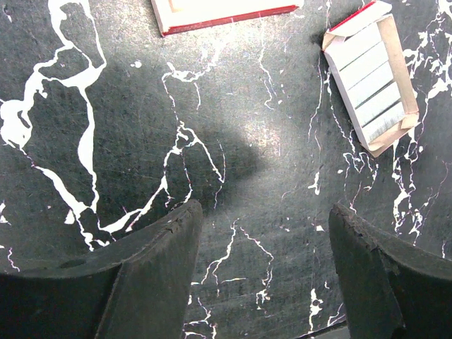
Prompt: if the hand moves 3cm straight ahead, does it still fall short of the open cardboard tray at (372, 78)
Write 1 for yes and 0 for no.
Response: 1

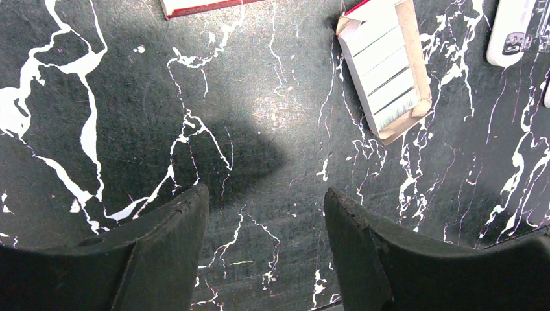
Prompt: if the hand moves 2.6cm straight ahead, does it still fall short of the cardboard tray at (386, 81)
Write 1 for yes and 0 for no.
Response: 1

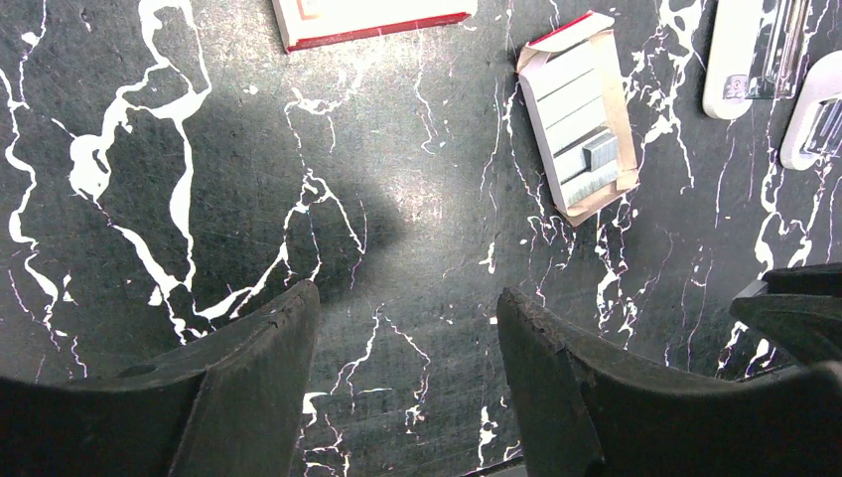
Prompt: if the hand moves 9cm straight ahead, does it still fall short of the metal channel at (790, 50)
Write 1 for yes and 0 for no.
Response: 1

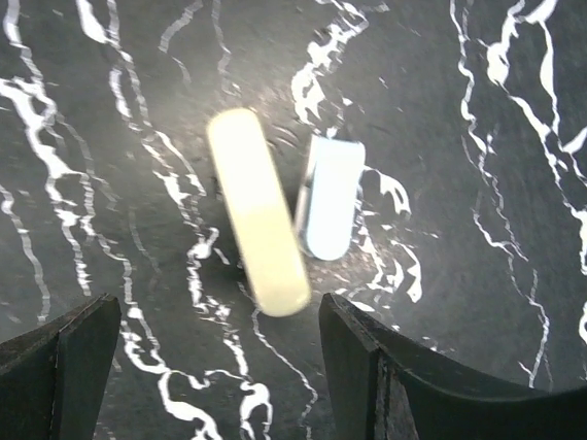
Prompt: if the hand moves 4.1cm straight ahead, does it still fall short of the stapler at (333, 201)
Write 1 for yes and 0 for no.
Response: 1

